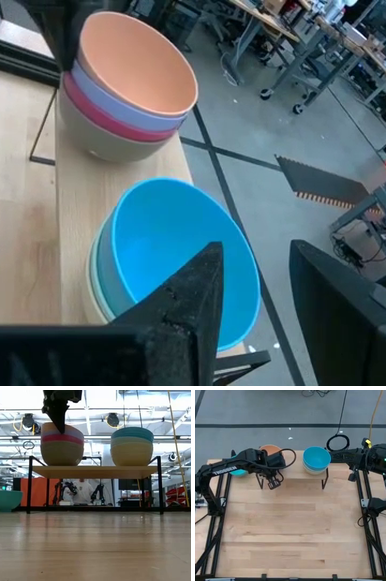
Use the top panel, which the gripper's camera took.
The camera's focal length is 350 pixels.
[request] Find how much the orange bowl located at (138, 66) is above or below the end effector axis, per the wrist camera.
[reply] up: 0.054 metres
[request] Going 0.8 metres along the direction the fingers point: short of the orange bowl located at (138, 66) still?
[reply] no
[request] Sideways adjustment for the orange bowl located at (138, 66)?
[reply] left: 0.114 metres
